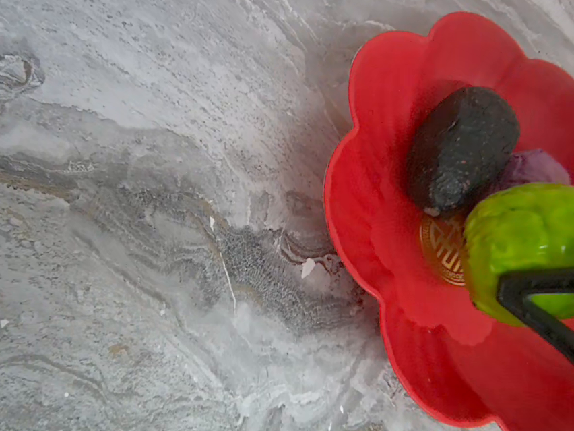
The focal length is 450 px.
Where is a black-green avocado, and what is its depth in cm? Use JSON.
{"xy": [461, 146], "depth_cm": 26.2}
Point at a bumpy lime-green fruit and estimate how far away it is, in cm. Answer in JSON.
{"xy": [542, 248], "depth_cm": 20.9}
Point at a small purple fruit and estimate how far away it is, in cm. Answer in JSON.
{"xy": [538, 170], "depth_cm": 28.0}
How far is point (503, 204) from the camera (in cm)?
22.5
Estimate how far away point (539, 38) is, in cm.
40.2
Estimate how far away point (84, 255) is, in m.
0.22
